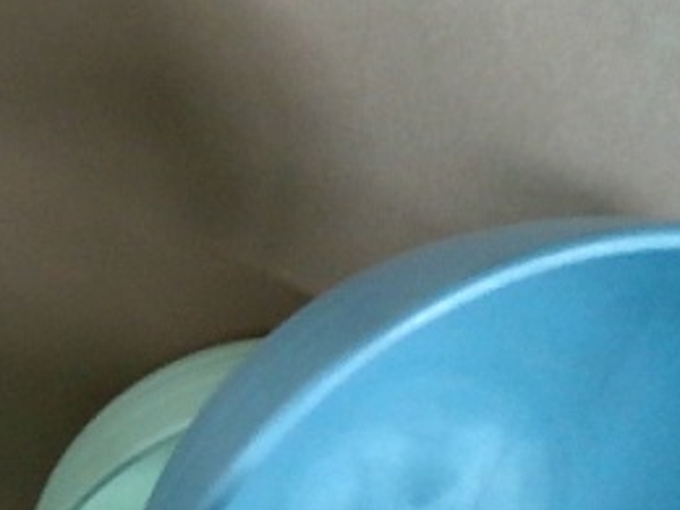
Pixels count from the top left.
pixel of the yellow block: can't see any yellow block
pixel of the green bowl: [113, 500]
